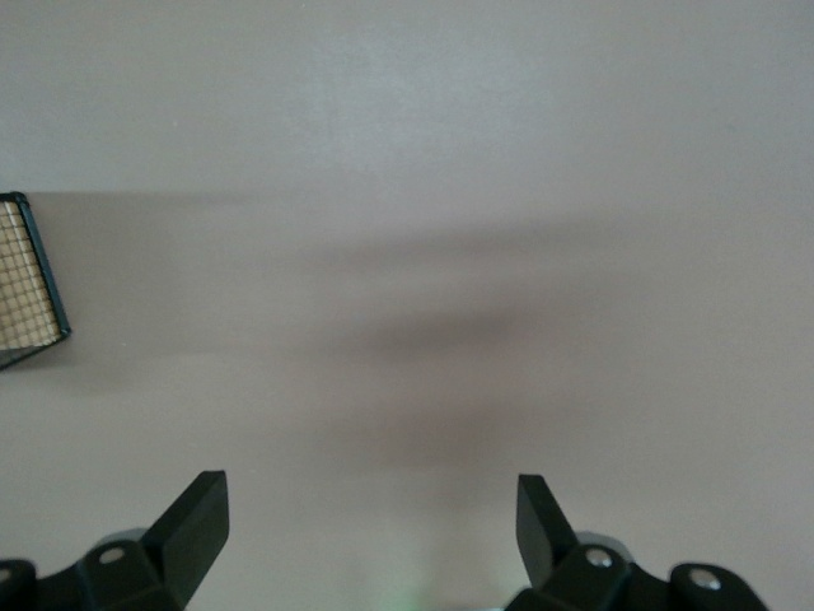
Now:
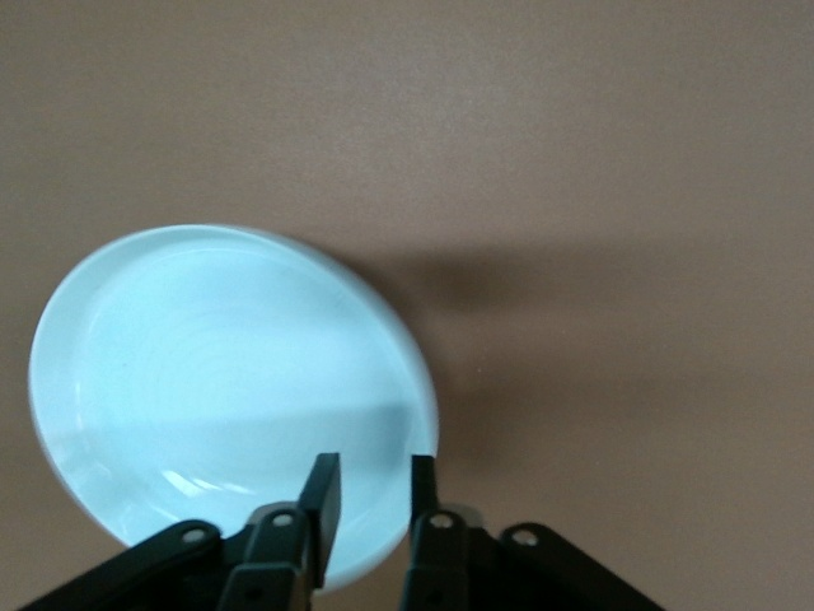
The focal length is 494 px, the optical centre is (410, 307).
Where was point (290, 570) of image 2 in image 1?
on the gripper
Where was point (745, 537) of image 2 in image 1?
[656, 355]
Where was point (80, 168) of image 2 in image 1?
[352, 187]
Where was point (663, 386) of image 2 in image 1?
[617, 283]
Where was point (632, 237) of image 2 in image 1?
[603, 215]
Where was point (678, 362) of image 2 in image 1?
[624, 272]
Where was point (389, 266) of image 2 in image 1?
[494, 230]
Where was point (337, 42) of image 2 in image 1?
[474, 131]
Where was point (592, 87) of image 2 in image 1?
[585, 150]
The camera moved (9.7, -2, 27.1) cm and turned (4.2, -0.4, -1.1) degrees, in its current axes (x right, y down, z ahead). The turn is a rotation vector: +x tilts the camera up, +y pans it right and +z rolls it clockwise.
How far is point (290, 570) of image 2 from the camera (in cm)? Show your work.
Same point in image 1: it moves with the camera, so can't triangulate
Depth by eye: about 9.5 cm
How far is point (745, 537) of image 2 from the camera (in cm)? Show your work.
Same point in image 1: (656, 355)
Lens distortion: small
With the camera's turn undone = (656, 355) rotated by (-4.2, 0.4, 1.1) degrees = (662, 397)
Parallax in y = 397 - 537 = -140 px
Pixels from centre = 397 - 307 = 90 px
Depth = (focal length * move down - pixels from centre * move ahead) / parallax = (494 * (-2) - 90 * 27.1) / (-140) = (-988 - 2439) / (-140) = -3427 / (-140) = 24.5 cm
